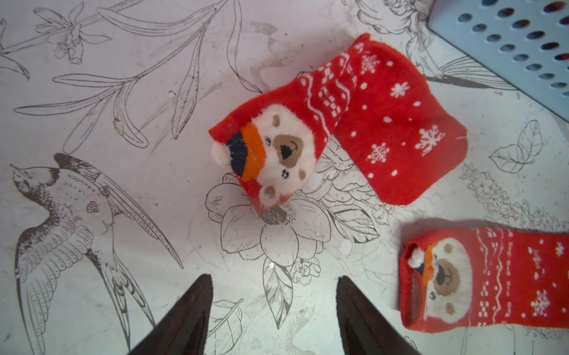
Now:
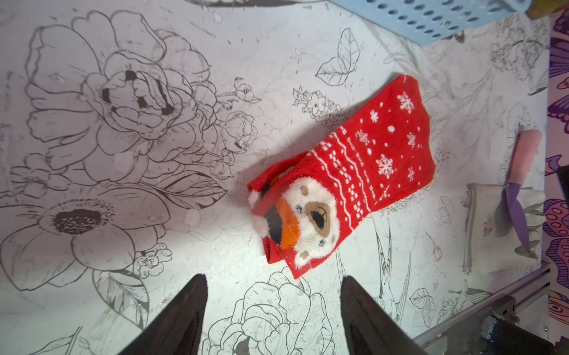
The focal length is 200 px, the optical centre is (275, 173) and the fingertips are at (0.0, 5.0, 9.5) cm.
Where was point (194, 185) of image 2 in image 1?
[356, 220]
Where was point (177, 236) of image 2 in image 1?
[329, 258]
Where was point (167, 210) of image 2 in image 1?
[330, 232]
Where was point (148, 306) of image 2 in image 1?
[289, 309]
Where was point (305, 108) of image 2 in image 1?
[470, 184]
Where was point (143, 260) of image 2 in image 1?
[299, 267]
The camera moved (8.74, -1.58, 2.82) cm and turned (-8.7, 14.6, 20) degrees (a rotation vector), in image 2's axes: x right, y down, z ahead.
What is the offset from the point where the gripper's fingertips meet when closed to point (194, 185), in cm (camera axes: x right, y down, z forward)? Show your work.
Match in image 1: (356, 220)
Lens distortion: small
Corrected for the turn = (356, 220) rotated by (8.7, -14.6, -20) degrees = (306, 168)
Shift in x = 306 − 194 = 112 px
Pixels from centre = 306 − 275 = 31 px
Depth = (focal length × move right − pixels from centre × move ahead) / shift = (200 × 8.74 − 31 × 2.82) / 112 = (1748 − 87.42) / 112 = 1660.58 / 112 = 14.8 cm
Right of the camera = (x − centre x) × depth / focal length = (194 − 275) × 14.8 / 200 = -6.0 cm
Down from the camera = (y − centre y) × depth / focal length = (185 − 173) × 14.8 / 200 = 0.9 cm
From the fingertips = (right, down, depth) − fingertips = (-6.0, 0.9, 14.8) − (0.0, 5.0, 9.5) = (-6.0, -4.1, 5.3) cm
Between the fingers? no
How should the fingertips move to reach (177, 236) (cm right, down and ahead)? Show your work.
Match in image 1: (329, 258)
Lens distortion: small
Corrected for the turn = (329, 258) rotated by (8.7, -14.6, -20) degrees = (295, 209)
Shift in x = 295 − 177 = 118 px
Pixels from centre = 295 − 275 = 20 px
Depth = (focal length × move right − pixels from centre × move ahead) / shift = (200 × 8.74 − 20 × 2.82) / 118 = (1748 − 56.4) / 118 = 1691.6 / 118 = 14.3 cm
Right of the camera ≈ -7.0 cm
Down from the camera ≈ 4.2 cm
From the fingertips = (right, down, depth) − fingertips = (-7.0, 4.2, 14.3) − (0.0, 5.0, 9.5) = (-7.0, -0.8, 4.8) cm
Between the fingers? no
